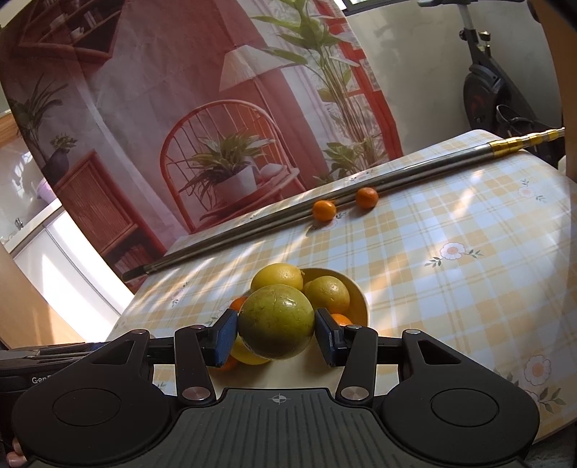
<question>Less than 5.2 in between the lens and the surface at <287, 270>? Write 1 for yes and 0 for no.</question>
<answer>0</answer>
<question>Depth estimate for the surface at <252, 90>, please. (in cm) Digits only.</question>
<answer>75.2</answer>
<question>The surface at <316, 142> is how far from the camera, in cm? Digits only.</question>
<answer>90.0</answer>
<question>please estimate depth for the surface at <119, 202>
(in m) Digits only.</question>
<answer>0.737</answer>
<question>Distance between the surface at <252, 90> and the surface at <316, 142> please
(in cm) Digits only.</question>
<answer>29.3</answer>
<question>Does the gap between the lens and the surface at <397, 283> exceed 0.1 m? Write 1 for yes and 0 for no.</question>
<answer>1</answer>
